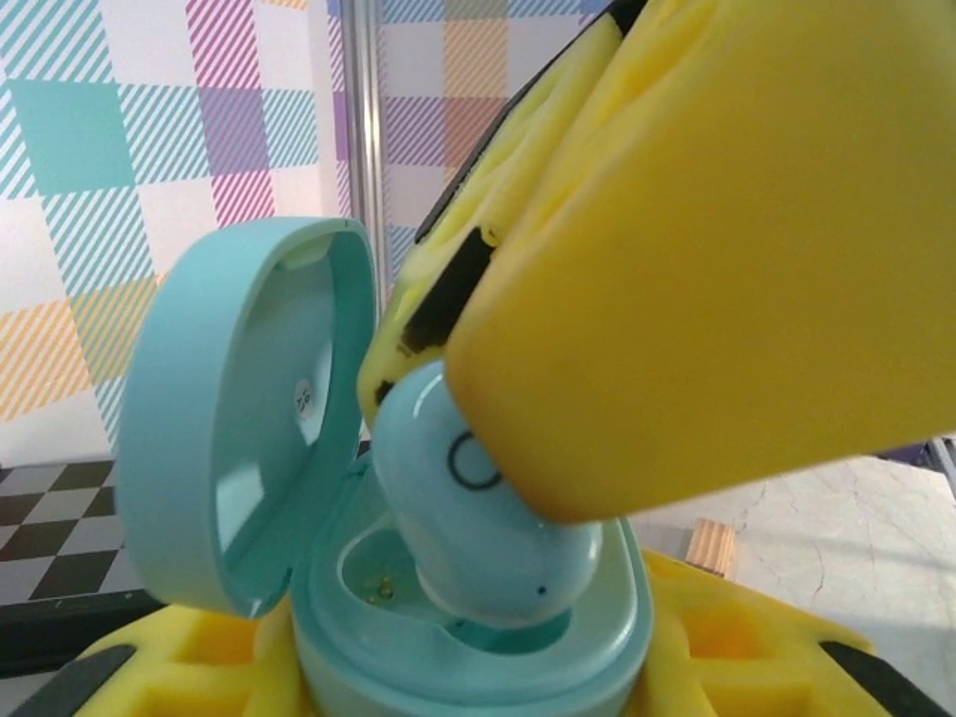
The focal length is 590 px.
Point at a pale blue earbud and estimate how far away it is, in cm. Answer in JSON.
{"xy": [478, 501], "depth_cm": 5.0}
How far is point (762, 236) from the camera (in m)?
0.032
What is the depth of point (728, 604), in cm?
6.9
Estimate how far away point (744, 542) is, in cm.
47.9
